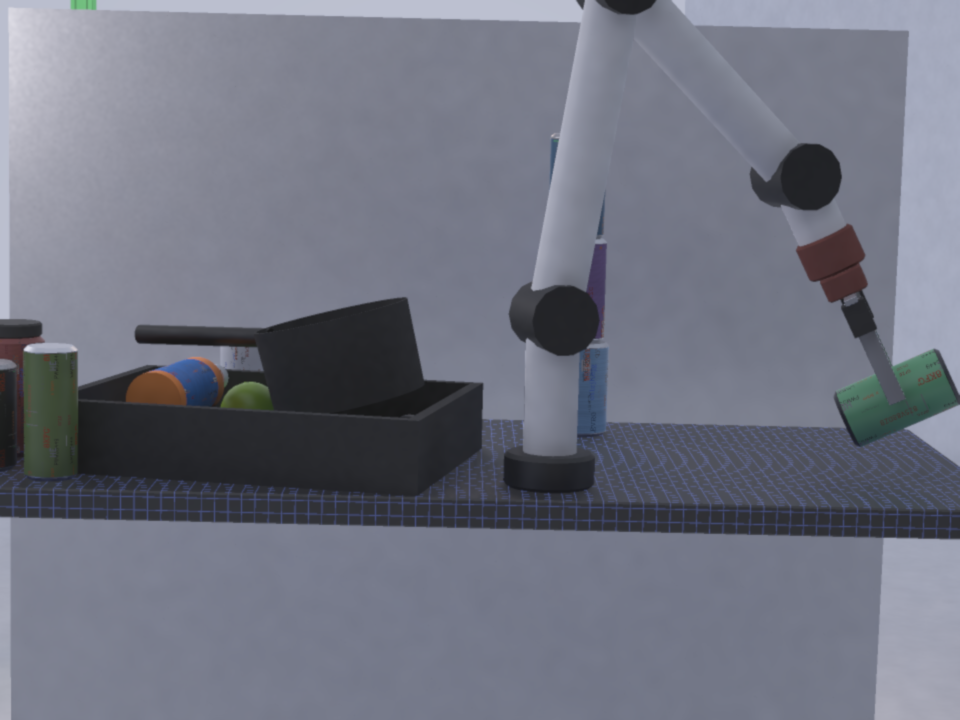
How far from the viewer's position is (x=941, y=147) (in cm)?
632.5

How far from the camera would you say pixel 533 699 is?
272.4 centimetres

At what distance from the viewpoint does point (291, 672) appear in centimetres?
271.8

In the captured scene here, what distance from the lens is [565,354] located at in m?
2.021

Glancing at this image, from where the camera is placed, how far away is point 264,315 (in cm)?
265.9

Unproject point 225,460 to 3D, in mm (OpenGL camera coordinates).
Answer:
(-255, -101, -2037)

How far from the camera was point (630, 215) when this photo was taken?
264.6cm

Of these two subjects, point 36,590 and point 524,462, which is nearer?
point 524,462

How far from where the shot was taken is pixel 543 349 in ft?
6.655

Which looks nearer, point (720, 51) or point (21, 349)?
point (21, 349)

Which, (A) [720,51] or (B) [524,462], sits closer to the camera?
(B) [524,462]

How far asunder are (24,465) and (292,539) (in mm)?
705

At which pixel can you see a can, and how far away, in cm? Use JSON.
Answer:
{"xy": [50, 412], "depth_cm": 201.4}

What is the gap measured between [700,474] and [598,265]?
0.332 meters

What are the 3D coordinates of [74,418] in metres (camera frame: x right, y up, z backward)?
(-0.406, -0.059, -2.033)

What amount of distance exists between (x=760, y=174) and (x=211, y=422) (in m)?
0.630

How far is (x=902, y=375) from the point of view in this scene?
2.151m

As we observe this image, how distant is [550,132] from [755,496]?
2.475 ft
